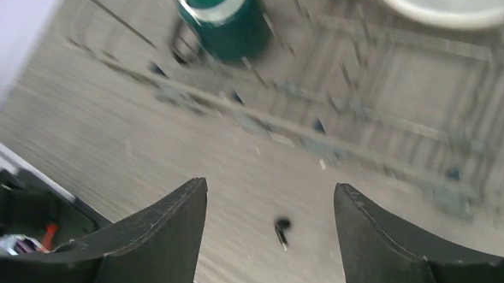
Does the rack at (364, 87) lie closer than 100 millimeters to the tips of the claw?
No

